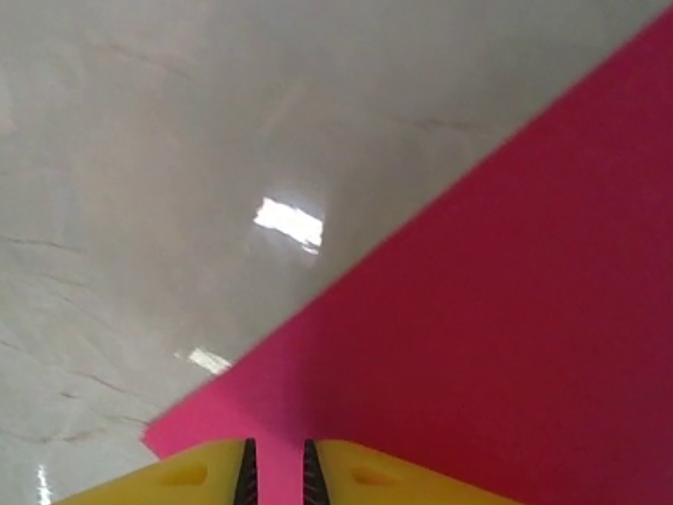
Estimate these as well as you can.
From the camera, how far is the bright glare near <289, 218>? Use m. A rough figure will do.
Close to 0.08 metres.
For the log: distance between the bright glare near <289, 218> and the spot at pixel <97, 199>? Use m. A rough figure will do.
Looks like 0.03 metres.
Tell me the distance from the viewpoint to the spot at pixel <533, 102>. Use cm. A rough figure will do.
Roughly 7 centimetres from the viewpoint.
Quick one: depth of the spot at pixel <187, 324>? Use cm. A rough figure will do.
Estimated at 10 centimetres.
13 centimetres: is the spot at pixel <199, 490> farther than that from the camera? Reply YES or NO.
NO
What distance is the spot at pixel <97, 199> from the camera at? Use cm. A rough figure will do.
10 centimetres.
